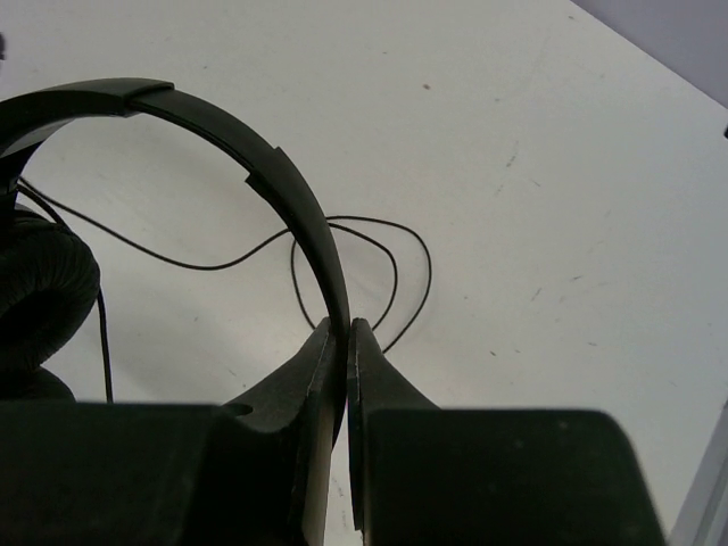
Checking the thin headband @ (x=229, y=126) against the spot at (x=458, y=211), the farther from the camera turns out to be the spot at (x=458, y=211).
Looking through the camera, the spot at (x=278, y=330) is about 35.5 cm away.
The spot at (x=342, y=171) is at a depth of 40.4 cm.
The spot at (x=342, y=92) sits 42.9 cm from the camera.
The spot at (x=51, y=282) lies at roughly 15.8 cm from the camera.
